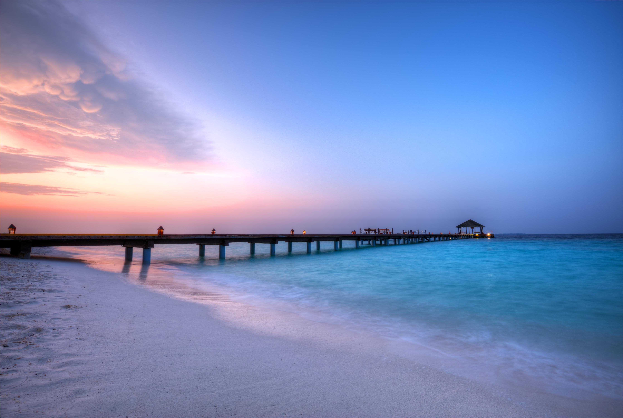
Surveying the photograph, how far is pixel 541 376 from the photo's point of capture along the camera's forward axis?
530 centimetres

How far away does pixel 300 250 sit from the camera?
50.2 meters

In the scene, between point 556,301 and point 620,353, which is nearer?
point 620,353

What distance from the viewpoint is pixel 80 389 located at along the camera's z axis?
336cm

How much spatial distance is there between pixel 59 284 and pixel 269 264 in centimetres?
1853

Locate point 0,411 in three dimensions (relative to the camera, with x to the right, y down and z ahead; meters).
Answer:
(-3.08, 2.00, 2.79)

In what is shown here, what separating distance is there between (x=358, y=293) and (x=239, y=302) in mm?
5830

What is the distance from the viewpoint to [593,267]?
22859 mm

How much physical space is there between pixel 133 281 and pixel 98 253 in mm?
33719

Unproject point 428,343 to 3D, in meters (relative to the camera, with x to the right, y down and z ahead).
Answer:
(2.86, 3.28, 6.88)

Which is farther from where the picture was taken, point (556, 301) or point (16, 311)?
point (556, 301)

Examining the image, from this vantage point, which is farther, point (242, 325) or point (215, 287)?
point (215, 287)

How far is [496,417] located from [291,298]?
9305mm

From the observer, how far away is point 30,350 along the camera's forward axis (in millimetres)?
4230

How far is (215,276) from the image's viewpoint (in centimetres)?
1848

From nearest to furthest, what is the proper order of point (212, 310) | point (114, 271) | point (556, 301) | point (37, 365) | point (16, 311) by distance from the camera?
1. point (37, 365)
2. point (16, 311)
3. point (212, 310)
4. point (556, 301)
5. point (114, 271)

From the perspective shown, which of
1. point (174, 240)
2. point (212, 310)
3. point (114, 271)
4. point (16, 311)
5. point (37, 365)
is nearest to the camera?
point (37, 365)

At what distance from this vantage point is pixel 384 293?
543 inches

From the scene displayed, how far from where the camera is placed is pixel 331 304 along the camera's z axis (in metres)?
11.2

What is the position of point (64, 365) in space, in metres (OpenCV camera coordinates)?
(-3.41, 2.17, 3.90)

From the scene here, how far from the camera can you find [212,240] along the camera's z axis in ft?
102

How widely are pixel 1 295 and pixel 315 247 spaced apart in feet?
198

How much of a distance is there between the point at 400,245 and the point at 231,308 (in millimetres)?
66320
